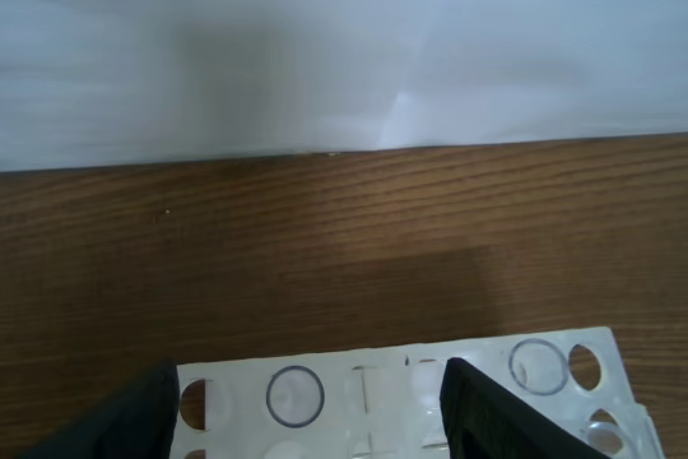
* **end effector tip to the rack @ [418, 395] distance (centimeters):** 8.1
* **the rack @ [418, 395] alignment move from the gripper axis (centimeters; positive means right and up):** 4.0, -5.3
